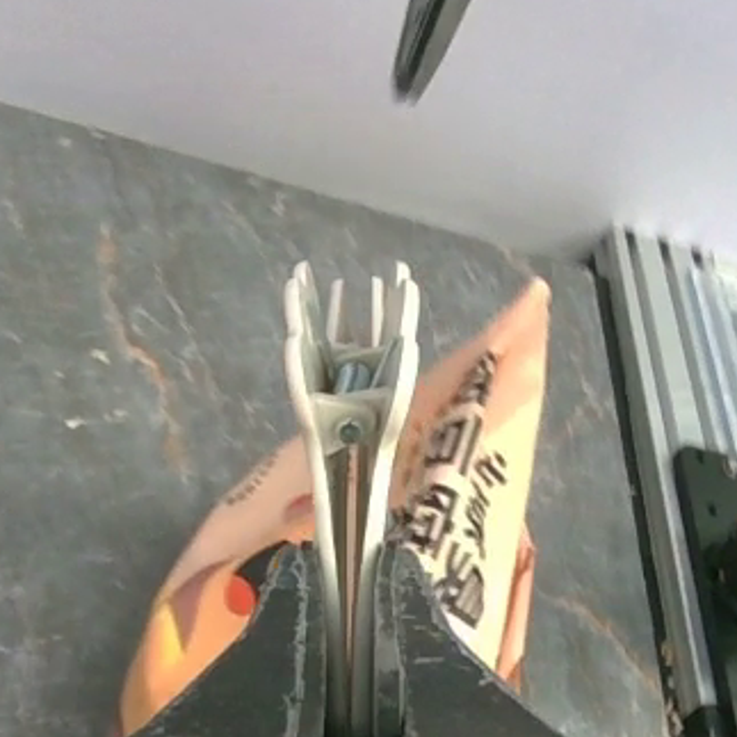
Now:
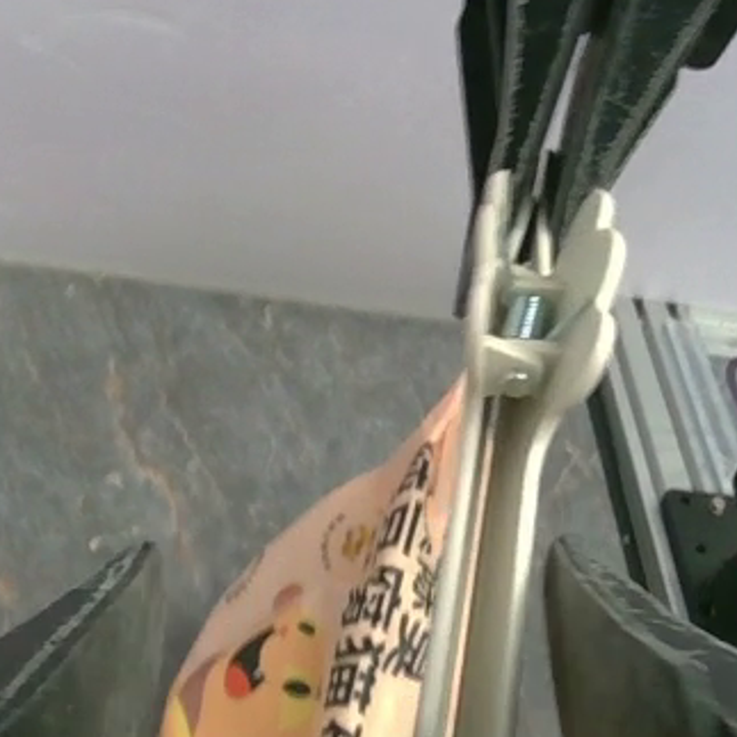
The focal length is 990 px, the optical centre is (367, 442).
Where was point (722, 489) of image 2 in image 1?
[736, 452]
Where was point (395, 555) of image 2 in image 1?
[450, 474]
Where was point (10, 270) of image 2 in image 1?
out of view
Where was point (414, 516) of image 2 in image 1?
[472, 434]
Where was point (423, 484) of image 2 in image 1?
[484, 400]
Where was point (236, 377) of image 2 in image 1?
[240, 263]
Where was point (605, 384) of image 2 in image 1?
[623, 326]
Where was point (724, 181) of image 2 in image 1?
out of view
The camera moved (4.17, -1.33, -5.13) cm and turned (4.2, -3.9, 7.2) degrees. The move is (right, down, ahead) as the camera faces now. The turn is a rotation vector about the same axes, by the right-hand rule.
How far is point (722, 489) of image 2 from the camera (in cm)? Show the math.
Match in image 1: (736, 452)
Lens distortion: small
Without the rotation = (736, 452) rotated by (-4.2, 3.9, -7.2) degrees = (818, 474)
Parallax in x = 818 - 722 = 96 px
Pixels from centre = 818 - 367 = 451 px
Depth = (focal length * move right - pixels from centre * move ahead) / parallax = (990 * 4.17 - 451 * (-5.13)) / 96 = (4128.3 - (-2313.63)) / 96 = 6441.93 / 96 = 67.1 cm
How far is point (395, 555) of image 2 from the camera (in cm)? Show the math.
Match in image 1: (450, 474)
Lens distortion: small
Without the rotation = (450, 474) rotated by (-4.2, 3.9, -7.2) degrees = (527, 532)
Parallax in x = 527 - 395 = 132 px
Pixels from centre = 527 - 367 = 160 px
Depth = (focal length * move right - pixels from centre * move ahead) / parallax = (990 * 4.17 - 160 * (-5.13)) / 132 = (4128.3 - (-820.8)) / 132 = 4949.1 / 132 = 37.5 cm
